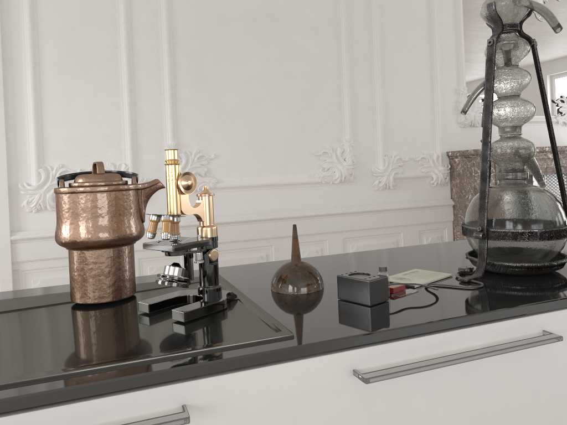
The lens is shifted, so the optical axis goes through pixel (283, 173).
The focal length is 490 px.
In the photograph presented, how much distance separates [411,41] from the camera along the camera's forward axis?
4.23 meters

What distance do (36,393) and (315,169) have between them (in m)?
3.39

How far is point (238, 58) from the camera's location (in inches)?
145

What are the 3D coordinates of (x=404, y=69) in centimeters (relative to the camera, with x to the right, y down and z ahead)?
(104, -89, 421)

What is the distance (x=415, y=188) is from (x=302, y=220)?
3.59 feet

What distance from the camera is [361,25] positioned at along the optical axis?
160 inches

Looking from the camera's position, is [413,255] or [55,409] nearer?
[55,409]

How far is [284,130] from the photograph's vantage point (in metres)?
3.81

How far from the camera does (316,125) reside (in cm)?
391

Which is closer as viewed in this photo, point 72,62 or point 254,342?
point 254,342

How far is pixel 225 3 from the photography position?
366 cm

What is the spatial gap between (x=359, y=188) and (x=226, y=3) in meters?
1.79

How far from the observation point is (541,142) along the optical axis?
15.6 feet

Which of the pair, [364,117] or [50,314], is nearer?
[50,314]

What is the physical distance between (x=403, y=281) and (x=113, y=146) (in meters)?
2.79

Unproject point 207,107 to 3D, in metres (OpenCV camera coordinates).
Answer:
(-0.56, -0.48, 3.60)

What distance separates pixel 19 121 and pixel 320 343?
10.2 ft

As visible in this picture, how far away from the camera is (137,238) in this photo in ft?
3.26

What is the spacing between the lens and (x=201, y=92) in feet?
11.8

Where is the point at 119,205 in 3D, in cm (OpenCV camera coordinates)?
(-32, 6, 96)

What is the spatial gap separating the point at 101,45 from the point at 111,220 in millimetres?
2745

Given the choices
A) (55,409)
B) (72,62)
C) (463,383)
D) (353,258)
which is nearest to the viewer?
(55,409)

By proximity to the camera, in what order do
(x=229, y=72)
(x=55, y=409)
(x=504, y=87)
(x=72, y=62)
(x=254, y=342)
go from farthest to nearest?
1. (x=229, y=72)
2. (x=72, y=62)
3. (x=504, y=87)
4. (x=254, y=342)
5. (x=55, y=409)
